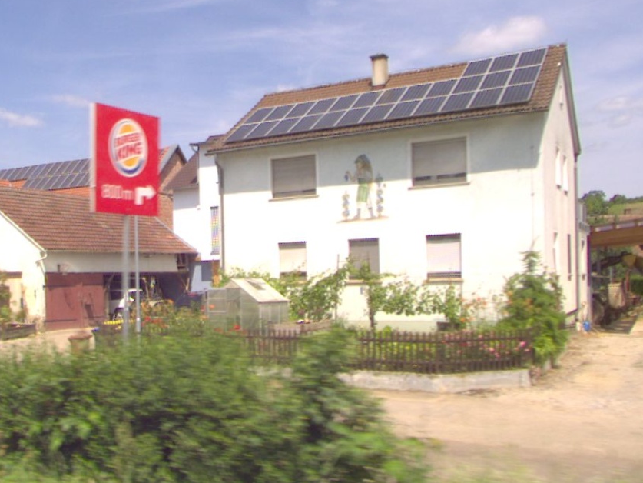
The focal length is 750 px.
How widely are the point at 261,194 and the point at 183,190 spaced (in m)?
16.5

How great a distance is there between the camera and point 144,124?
24.9 feet

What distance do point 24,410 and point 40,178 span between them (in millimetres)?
48865

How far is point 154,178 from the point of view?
25.4 ft

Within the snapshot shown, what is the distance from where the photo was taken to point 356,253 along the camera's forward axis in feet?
83.2

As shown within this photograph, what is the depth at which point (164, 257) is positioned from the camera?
3925 cm

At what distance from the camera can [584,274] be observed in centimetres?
3485

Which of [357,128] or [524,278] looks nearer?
[524,278]

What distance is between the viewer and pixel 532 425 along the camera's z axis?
12.5 metres

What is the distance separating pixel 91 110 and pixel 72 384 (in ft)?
8.11

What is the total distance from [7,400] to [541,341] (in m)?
13.0

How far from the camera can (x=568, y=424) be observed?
1280 centimetres

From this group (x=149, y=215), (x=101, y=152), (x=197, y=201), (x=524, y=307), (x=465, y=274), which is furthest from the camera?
(x=197, y=201)

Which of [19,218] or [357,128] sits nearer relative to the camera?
[357,128]

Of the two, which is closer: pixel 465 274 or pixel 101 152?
pixel 101 152

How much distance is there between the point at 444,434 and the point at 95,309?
2518 cm

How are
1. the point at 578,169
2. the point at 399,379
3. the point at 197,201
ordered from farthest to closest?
the point at 197,201 > the point at 578,169 > the point at 399,379

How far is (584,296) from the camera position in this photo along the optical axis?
33.9 metres

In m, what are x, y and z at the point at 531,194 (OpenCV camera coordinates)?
(5.83, -1.26, 23.40)

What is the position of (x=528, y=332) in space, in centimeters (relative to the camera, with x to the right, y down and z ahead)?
(408, 180, 1637)

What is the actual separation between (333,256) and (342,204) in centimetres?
166

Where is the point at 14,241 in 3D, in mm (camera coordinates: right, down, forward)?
(-13245, -96, 30990)

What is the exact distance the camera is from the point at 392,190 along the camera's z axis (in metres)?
24.9
